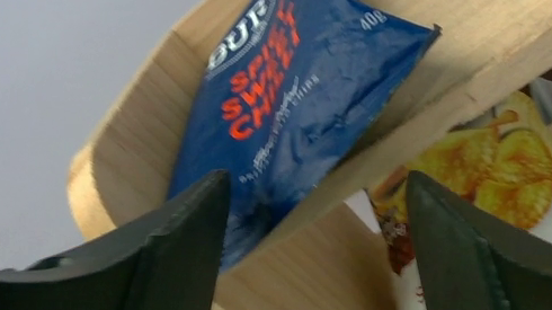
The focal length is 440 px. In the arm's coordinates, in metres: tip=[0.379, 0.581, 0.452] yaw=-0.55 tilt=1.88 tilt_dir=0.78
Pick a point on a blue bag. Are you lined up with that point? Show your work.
Blue bag: at (310, 62)
Going straight down, the gripper lands at: (315, 181)
Error right in the picture ≈ 0.021 m
Error up in the picture ≈ 0.014 m
Picture right, in the arm's axes = (cos(yaw), sin(yaw)) = (cos(-0.55), sin(-0.55)) = (0.853, -0.523)
Picture up, in the arm's axes = (-sin(yaw), cos(yaw)) = (0.523, 0.853)
Move = error right · picture right + error up · picture up = 0.021 · (0.853, -0.523) + 0.014 · (0.523, 0.853) = (0.025, 0.001) m
Target = tip + move = (0.379, 0.581) + (0.025, 0.001) = (0.404, 0.582) m
Distance to move = √(0.025² + 0.001²) = 0.025 m
Lined up (within 0.02 m)? 0.025 ≥ 0.02, so no
